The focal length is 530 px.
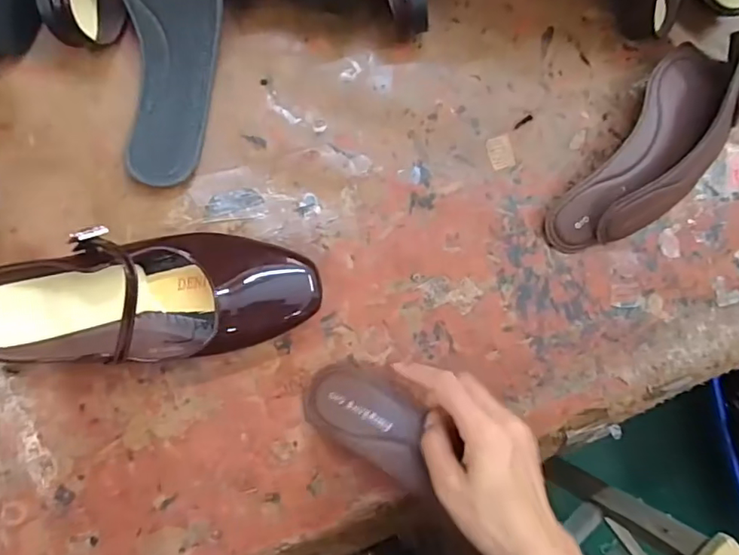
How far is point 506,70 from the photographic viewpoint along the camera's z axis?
0.463 meters

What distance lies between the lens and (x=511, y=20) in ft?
1.546

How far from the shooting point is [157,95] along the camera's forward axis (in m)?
0.405

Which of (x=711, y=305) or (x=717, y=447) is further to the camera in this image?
(x=717, y=447)

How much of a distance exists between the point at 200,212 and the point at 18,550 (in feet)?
0.873

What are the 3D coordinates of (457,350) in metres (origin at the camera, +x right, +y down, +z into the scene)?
(0.071, 0.059, 0.430)

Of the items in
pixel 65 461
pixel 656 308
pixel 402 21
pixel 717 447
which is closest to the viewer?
pixel 65 461

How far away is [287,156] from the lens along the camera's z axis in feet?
1.391

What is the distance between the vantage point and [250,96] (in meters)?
0.423

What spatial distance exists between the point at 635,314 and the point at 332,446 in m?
0.278

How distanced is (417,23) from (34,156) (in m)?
0.310

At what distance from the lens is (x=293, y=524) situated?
39.2 cm

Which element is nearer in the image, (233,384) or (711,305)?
(233,384)

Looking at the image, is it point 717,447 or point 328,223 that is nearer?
point 328,223

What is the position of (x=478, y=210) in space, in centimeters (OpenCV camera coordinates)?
(9.1, -5.6, 44.5)

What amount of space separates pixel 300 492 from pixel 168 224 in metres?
0.224

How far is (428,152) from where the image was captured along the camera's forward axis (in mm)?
443

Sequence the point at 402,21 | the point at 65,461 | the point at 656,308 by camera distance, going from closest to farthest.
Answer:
the point at 65,461
the point at 402,21
the point at 656,308

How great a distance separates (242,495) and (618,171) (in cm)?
38.9

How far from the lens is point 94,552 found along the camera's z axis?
36.8 cm

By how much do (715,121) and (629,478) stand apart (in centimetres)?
102.8

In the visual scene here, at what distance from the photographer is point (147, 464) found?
380 mm

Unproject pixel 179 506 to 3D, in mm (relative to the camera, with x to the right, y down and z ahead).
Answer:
(-138, 166, 381)
